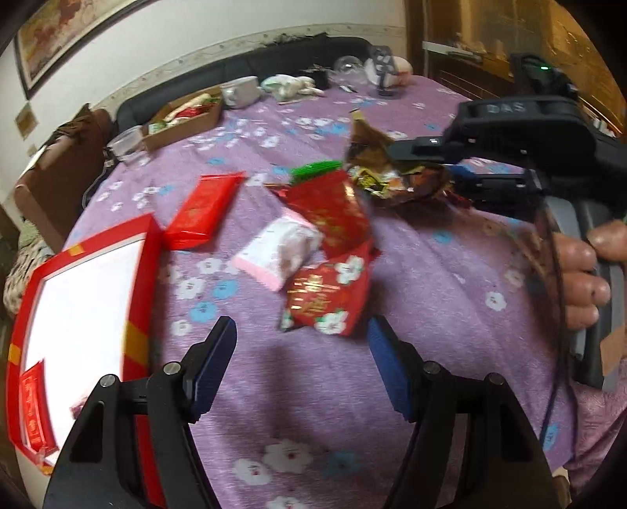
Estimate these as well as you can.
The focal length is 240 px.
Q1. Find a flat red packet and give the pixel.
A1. (204, 208)

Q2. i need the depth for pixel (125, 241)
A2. about 22 centimetres

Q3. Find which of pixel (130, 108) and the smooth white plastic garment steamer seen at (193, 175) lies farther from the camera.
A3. no smooth white plastic garment steamer in this image

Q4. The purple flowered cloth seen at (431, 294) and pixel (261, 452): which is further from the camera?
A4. the purple flowered cloth seen at (431, 294)

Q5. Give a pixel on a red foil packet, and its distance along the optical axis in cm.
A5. (333, 212), 15 centimetres

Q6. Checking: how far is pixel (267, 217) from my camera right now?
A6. about 22 centimetres

